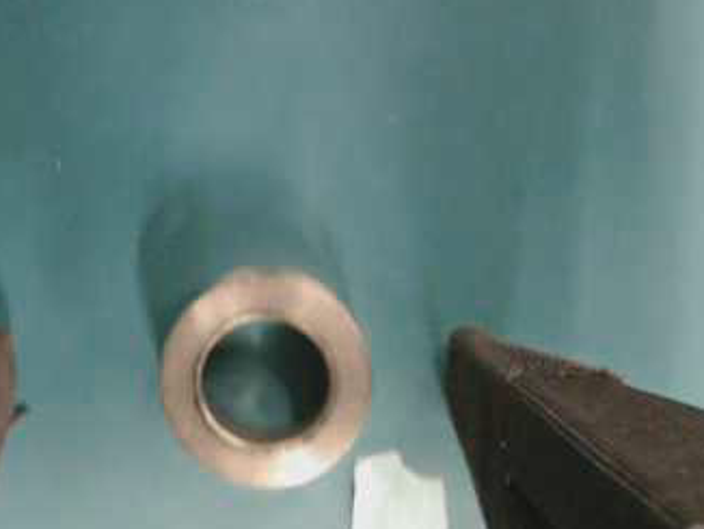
Q1. I want to know how far the point at column 208, row 163 is from the point at column 387, row 527. Use centimetres.
A1. 5.0

Q2. please estimate depth for the point at column 702, row 210
Use centimetres.
A2. 16.8

Q3. What's the range from the camera to the point at column 499, row 98? Use centimetres.
A3. 16.5

Q4. Please tell me whether the point at column 674, row 486 or the point at column 115, row 320 is farther from the camera.
A4. point at column 115, row 320

